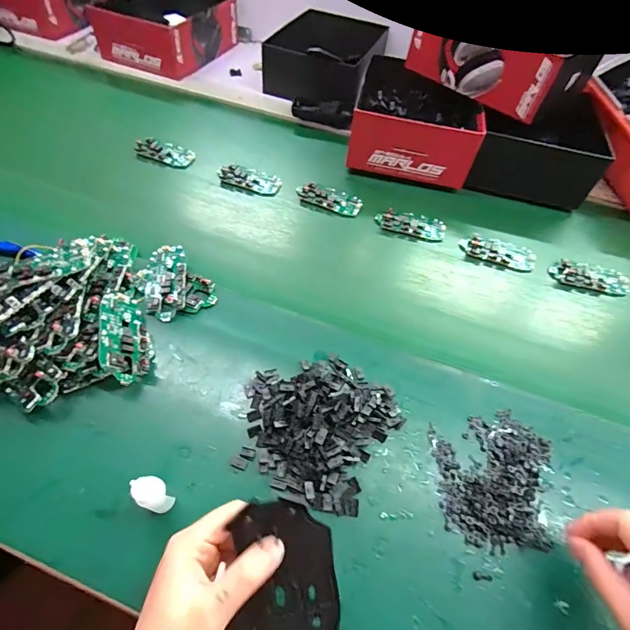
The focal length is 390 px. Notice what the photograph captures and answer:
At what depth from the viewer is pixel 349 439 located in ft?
1.209

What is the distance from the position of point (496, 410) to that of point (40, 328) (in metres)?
0.466

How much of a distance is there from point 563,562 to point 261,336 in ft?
1.113

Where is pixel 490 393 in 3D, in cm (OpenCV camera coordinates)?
(18.5, 8.3, 41.4)

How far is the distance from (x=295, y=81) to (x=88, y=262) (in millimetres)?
520

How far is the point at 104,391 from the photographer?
1.271 ft

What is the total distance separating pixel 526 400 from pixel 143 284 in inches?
17.44

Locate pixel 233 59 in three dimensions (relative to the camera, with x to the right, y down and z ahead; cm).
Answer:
(-17.4, -54.6, 83.0)

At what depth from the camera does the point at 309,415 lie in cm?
36.7

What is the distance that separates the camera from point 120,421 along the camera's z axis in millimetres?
371

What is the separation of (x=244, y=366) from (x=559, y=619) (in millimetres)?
338

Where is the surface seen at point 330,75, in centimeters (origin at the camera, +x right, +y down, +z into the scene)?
(2.7, -42.3, 68.7)

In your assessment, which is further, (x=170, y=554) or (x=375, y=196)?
(x=375, y=196)

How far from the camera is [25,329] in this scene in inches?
14.95

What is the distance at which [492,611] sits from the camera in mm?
307

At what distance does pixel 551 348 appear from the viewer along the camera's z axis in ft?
1.510

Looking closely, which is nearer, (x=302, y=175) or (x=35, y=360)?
(x=35, y=360)

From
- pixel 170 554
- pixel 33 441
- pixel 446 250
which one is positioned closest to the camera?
pixel 170 554

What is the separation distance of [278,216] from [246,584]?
44.7 centimetres

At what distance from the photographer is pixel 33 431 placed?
0.356 m

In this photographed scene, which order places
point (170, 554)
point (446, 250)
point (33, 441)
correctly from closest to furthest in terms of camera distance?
1. point (170, 554)
2. point (33, 441)
3. point (446, 250)

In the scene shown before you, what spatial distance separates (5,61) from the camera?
0.766m

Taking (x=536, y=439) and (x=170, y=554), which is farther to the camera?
(x=536, y=439)
